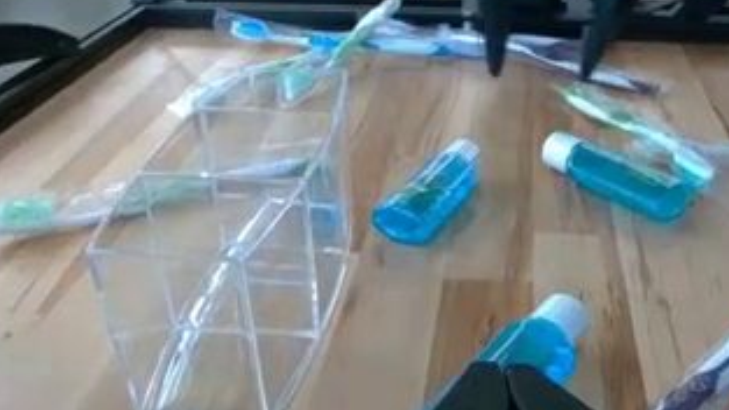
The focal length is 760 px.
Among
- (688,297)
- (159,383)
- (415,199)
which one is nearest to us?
(159,383)

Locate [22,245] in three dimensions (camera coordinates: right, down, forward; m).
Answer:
(-0.184, 0.023, 0.422)

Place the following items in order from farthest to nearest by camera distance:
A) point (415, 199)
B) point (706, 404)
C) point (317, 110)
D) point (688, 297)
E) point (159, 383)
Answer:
point (317, 110), point (415, 199), point (688, 297), point (159, 383), point (706, 404)

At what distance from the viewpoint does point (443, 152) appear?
0.507 m

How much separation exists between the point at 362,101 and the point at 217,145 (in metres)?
0.124

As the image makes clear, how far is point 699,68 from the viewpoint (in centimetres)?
64.2

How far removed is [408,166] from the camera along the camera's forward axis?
1.597ft

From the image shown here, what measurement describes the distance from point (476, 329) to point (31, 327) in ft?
0.675

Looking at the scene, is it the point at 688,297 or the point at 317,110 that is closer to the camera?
the point at 688,297

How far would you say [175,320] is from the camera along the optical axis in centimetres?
35.6

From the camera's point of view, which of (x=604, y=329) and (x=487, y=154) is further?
(x=487, y=154)

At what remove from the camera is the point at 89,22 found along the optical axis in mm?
755

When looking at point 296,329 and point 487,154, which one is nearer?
point 296,329

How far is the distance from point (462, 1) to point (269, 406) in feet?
1.872

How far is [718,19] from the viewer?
697mm

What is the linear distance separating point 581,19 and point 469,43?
0.121 m

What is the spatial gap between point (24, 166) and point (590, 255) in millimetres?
365

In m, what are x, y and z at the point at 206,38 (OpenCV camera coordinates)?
(-0.149, -0.157, 0.754)

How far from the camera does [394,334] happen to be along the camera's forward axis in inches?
13.41

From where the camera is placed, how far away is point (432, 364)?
1.054 feet

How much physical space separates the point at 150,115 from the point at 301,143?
0.135 metres

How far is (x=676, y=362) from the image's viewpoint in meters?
0.312

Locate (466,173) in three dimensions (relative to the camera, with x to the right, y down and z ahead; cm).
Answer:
(6.1, -1.8, 44.9)
